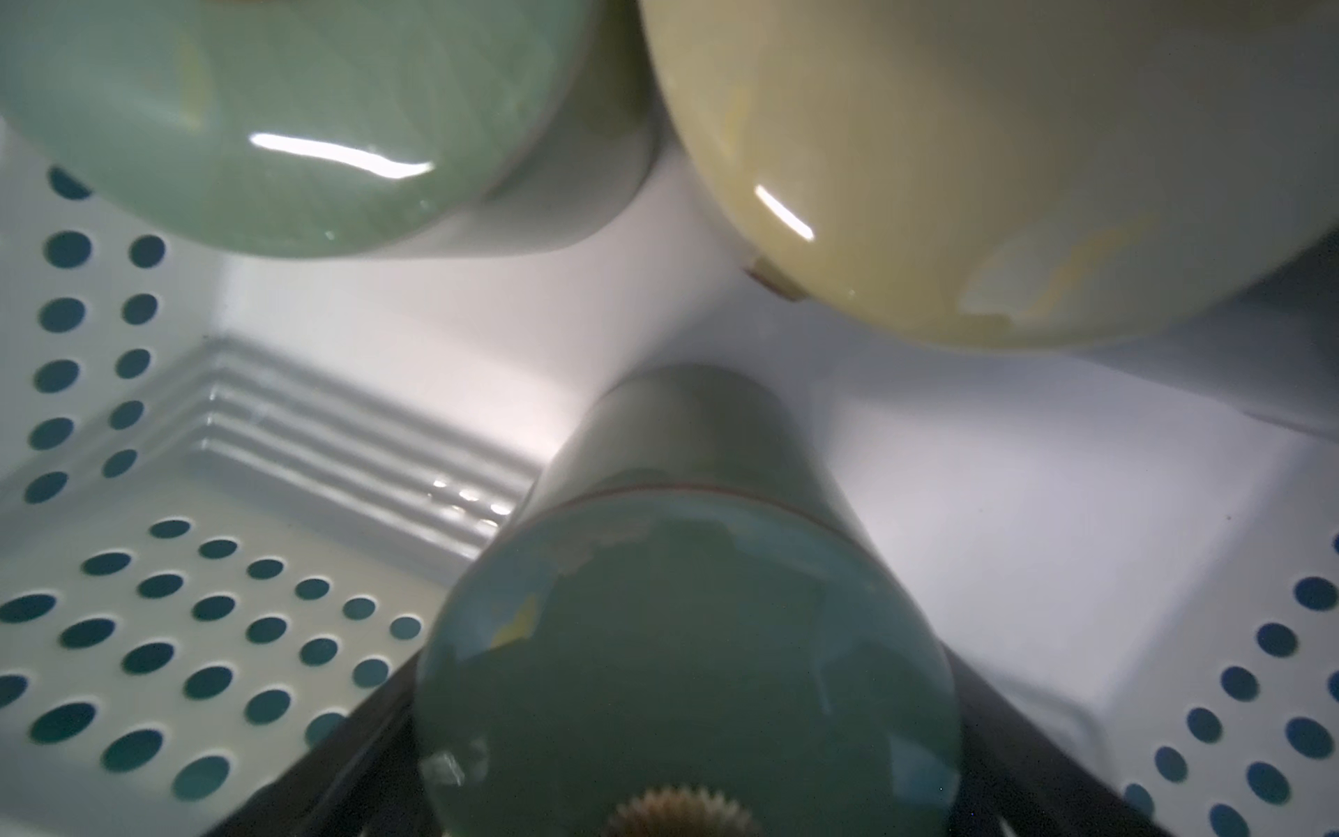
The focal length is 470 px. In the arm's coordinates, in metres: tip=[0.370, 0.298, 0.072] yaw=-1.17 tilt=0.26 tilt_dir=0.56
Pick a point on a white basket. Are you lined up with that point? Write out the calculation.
White basket: at (1099, 524)
Spot straight below the gripper: (679, 531)
Offset right in the picture ≈ 0.132 m
Offset up in the picture ≈ 0.004 m
Picture right, in the arm's axes = (cos(yaw), sin(yaw)) = (cos(-1.17), sin(-1.17)) = (0.390, -0.921)
Picture up, in the arm's axes = (-sin(yaw), cos(yaw)) = (0.921, 0.390)
Move = offset right × picture right + offset up × picture up = 0.132 × (0.390, -0.921) + 0.004 × (0.921, 0.390) = (0.055, -0.120) m
Target = tip + move = (0.370, 0.298) + (0.055, -0.120) = (0.425, 0.178) m
Distance to move = √(0.055² + (-0.120)²) = 0.132 m
Lined up (within 0.02 m)? 0.132 ≥ 0.02, so no
